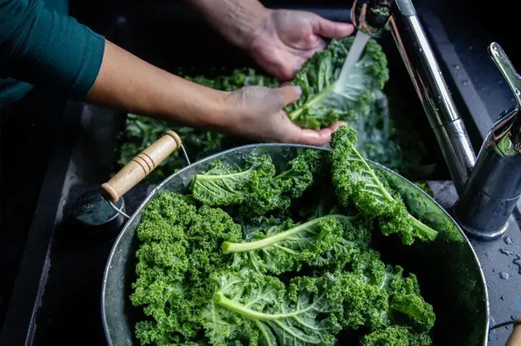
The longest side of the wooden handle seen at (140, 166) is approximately 124 millimeters.
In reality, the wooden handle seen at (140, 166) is 27 millimeters wide.
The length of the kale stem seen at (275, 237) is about 167 millimeters.
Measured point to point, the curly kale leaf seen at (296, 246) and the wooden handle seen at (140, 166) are 223 millimeters apart.
